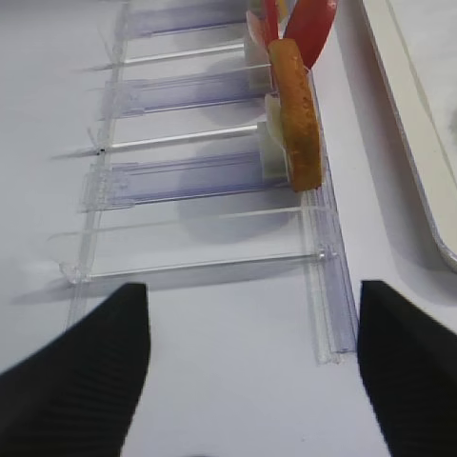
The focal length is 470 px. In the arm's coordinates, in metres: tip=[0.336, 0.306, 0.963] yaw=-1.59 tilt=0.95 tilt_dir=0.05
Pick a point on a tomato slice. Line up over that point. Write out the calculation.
Tomato slice: at (311, 18)
Where the gripper would land: (278, 419)
Gap right in the picture ~ 0.040 m
Gap up in the picture ~ 0.270 m
Picture right, in the arm's axes = (cos(yaw), sin(yaw)) = (cos(-1.59), sin(-1.59)) = (-0.019, -1.000)
Picture up, in the arm's axes = (-sin(yaw), cos(yaw)) = (1.000, -0.019)
Move = gap right * picture right + gap up * picture up = 0.040 * (-0.019, -1.000) + 0.270 * (1.000, -0.019) = (0.269, -0.045) m
Target = tip + move = (0.336, 0.306) + (0.269, -0.045) = (0.605, 0.261) m
Distance to move = sqrt(0.269**2 + (-0.045)**2) = 0.273 m
Lined up already (within 0.02 m)? 0.273 >= 0.02, so no
